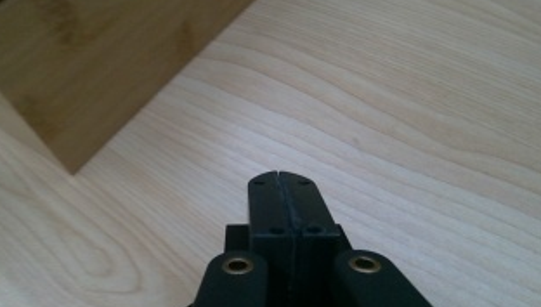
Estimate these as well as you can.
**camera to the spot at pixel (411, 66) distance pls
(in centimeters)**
That's 19.9cm.

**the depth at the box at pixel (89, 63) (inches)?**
It's about 5.6in away.

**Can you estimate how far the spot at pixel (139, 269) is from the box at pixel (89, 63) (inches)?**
Best guess: 3.2in.

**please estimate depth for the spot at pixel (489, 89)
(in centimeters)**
Depth: 19.1cm.

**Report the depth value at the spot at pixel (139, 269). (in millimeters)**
Estimated at 138mm.

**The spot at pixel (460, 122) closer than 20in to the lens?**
Yes

